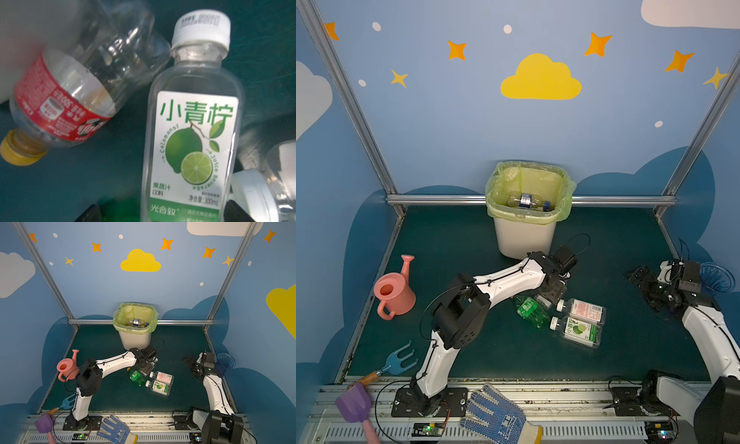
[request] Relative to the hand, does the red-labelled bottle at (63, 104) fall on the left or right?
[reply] left
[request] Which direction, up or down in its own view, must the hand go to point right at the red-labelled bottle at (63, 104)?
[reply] up
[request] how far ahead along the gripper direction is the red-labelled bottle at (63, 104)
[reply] 0.9 inches
